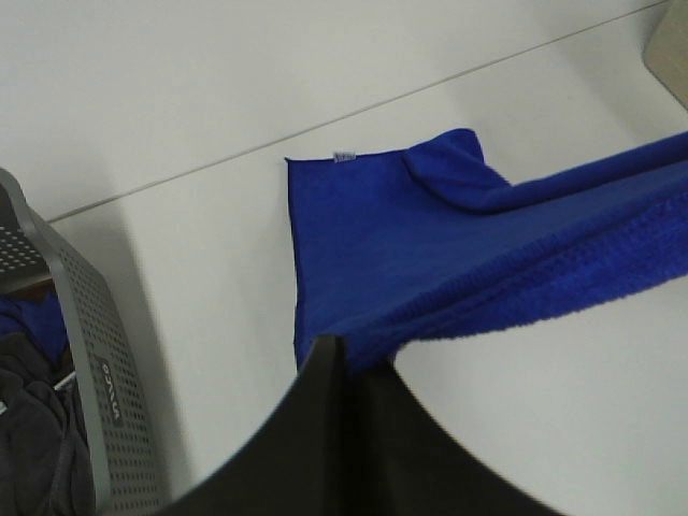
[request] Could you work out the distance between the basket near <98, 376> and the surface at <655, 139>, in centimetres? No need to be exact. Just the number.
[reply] 65
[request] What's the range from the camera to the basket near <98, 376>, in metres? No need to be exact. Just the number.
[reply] 0.39
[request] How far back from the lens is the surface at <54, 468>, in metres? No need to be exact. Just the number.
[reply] 0.45
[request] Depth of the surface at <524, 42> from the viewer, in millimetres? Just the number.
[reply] 707
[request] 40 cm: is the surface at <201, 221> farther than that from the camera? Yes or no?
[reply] yes
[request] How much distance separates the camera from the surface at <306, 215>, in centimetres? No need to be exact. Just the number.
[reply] 60
